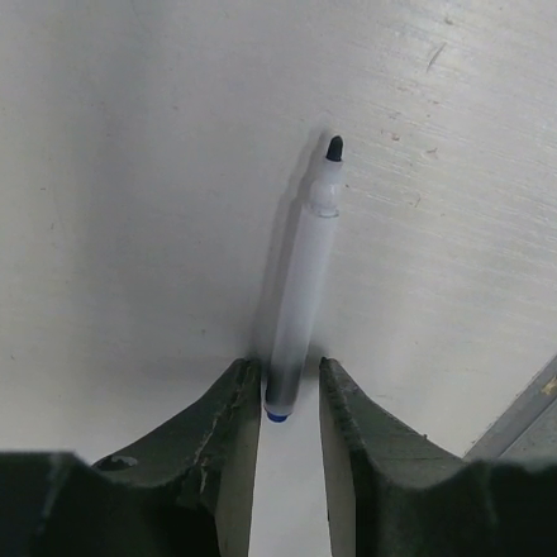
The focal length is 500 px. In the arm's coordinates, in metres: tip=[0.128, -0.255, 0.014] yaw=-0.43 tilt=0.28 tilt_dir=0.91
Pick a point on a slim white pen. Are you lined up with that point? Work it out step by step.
Slim white pen: at (312, 246)
Spot straight below the gripper: (289, 368)
Error right in the picture ≈ 0.006 m
Error up in the picture ≈ 0.042 m
Picture right, in the arm's axes = (cos(yaw), sin(yaw)) = (cos(-0.43), sin(-0.43)) = (0.909, -0.417)
Picture up, in the arm's axes = (-sin(yaw), cos(yaw)) = (0.417, 0.909)
Move = error right · picture right + error up · picture up = 0.006 · (0.909, -0.417) + 0.042 · (0.417, 0.909) = (0.023, 0.036) m
New position = tip + move = (0.128, -0.255) + (0.023, 0.036) = (0.151, -0.219) m
Distance to move = √(0.023² + 0.036²) = 0.043 m
Lined up (within 0.02 m)? 0.043 ≥ 0.02, so no
